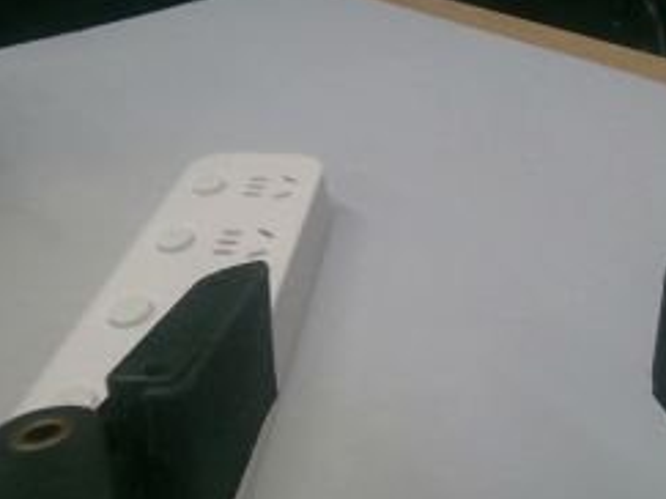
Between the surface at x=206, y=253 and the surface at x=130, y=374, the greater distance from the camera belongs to the surface at x=206, y=253.
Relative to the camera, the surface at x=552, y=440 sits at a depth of 8 in.
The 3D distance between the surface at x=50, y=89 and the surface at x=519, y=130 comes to 14 in.
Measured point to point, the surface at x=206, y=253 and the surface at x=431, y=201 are 5 in apart.
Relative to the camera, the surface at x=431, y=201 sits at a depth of 13 in.
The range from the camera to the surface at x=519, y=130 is 15 in.
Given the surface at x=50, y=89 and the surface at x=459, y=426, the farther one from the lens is the surface at x=50, y=89.
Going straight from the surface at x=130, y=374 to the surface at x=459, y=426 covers 6 in.
